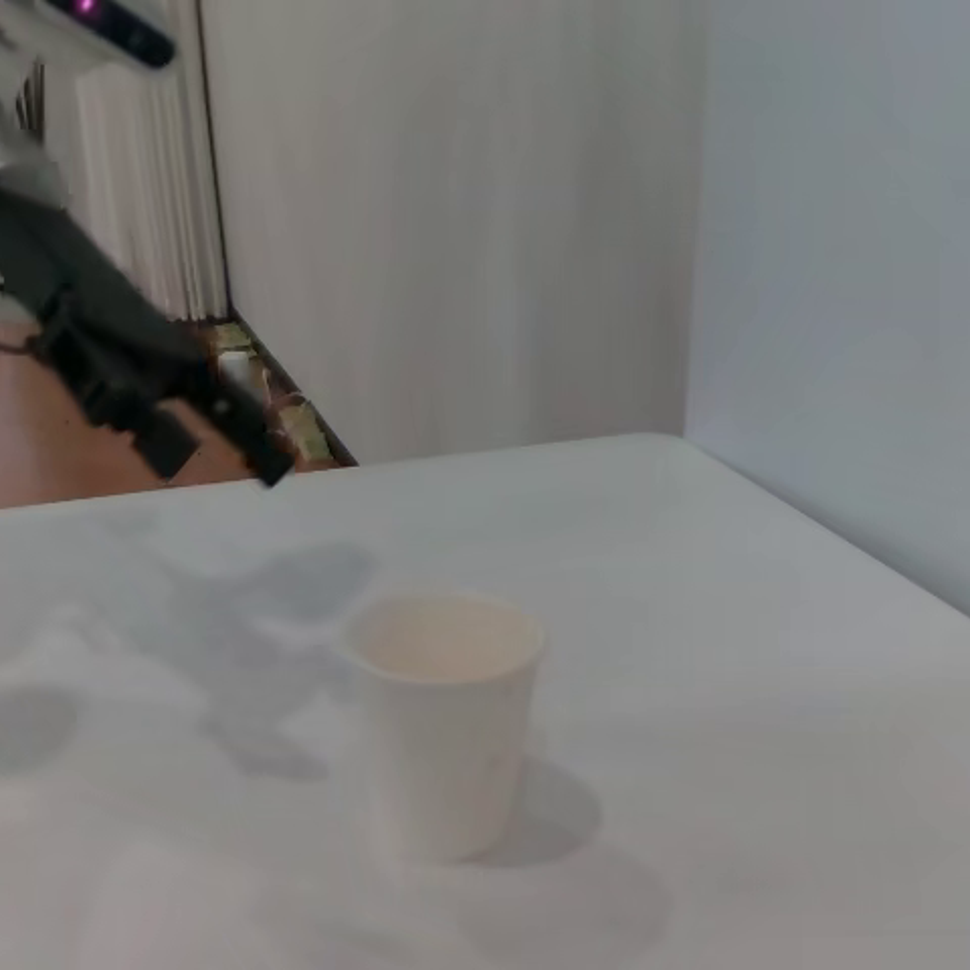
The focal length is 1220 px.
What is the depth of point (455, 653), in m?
0.441
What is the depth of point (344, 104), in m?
1.897
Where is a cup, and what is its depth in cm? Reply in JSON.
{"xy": [445, 661], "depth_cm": 44.2}
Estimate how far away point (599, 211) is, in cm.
115.8
